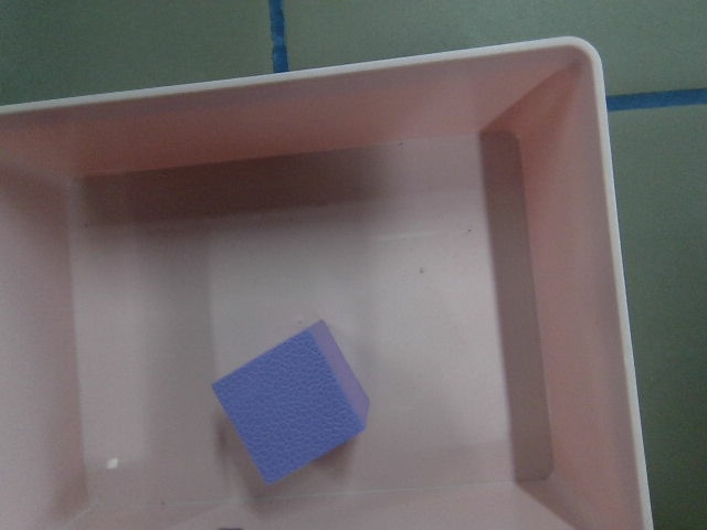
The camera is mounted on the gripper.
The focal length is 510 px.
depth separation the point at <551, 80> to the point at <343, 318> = 0.074m.
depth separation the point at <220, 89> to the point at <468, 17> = 0.094m.
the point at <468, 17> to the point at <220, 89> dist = 0.185m.
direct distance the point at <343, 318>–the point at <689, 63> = 0.275m.
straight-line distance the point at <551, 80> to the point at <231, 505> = 0.316m.
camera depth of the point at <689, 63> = 0.324m.
